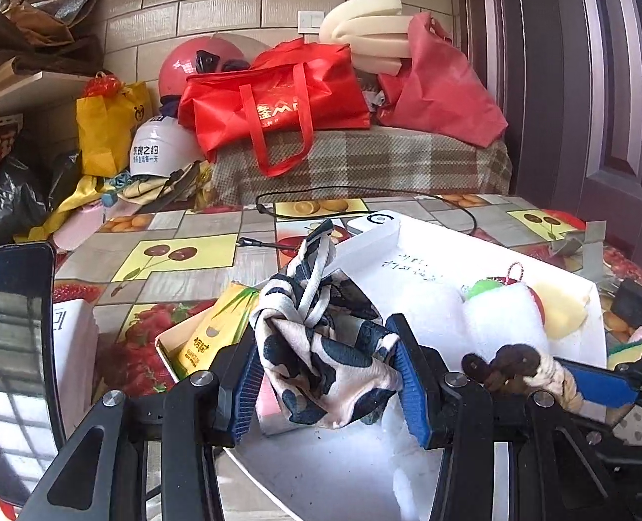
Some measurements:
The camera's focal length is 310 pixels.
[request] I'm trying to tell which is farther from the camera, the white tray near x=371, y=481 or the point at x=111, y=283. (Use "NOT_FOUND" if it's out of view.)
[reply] the point at x=111, y=283
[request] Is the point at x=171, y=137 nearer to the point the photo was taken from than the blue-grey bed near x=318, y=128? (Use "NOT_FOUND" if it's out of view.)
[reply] NOT_FOUND
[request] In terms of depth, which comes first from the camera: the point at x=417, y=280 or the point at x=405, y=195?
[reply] the point at x=417, y=280
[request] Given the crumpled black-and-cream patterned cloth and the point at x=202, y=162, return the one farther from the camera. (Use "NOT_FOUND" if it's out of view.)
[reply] the point at x=202, y=162
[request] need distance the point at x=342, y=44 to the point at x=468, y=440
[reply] approximately 31.1 inches
